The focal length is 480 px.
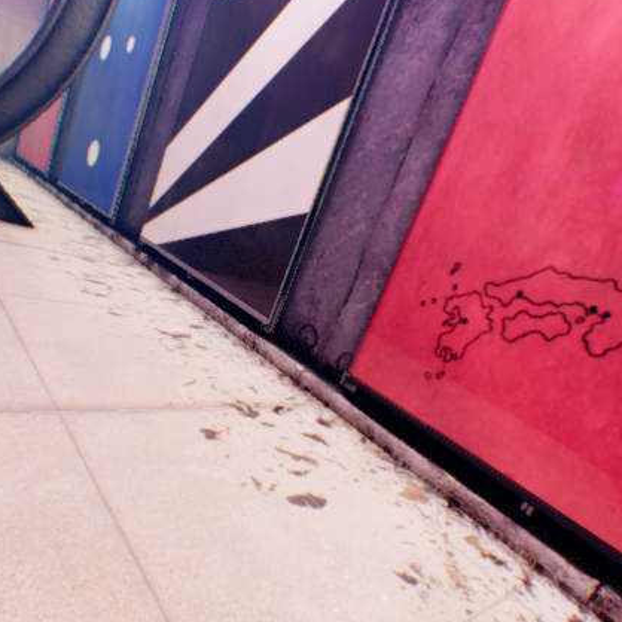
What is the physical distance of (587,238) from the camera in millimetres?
2464

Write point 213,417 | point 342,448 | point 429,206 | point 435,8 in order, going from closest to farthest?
point 213,417
point 342,448
point 429,206
point 435,8

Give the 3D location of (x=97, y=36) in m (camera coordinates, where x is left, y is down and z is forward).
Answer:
(2.30, -2.94, 4.87)

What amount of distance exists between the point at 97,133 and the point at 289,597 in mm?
7289

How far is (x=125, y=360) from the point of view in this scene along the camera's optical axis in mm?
2799

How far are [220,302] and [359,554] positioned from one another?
305 centimetres

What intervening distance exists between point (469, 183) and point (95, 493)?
2.52m

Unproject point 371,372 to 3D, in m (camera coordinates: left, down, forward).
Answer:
(-0.37, 0.40, 3.18)

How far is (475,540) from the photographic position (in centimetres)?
244

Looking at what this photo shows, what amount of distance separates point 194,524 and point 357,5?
3.71 meters

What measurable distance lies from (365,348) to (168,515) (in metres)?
1.83

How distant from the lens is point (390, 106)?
11.5 feet

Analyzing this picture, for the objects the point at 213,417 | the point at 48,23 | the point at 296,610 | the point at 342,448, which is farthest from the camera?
the point at 48,23

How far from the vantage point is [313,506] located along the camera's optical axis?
7.04ft

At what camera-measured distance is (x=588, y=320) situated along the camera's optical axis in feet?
7.93

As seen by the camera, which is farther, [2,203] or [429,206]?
[2,203]

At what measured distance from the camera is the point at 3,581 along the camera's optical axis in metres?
1.19

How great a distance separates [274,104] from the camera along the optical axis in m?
4.17

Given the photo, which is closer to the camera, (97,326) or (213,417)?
(213,417)

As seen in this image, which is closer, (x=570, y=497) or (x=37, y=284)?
(x=570, y=497)

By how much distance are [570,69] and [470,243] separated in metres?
0.96

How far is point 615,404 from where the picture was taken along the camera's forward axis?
2.31 metres

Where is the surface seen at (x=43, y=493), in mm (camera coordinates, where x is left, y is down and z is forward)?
(927, 631, 1540)
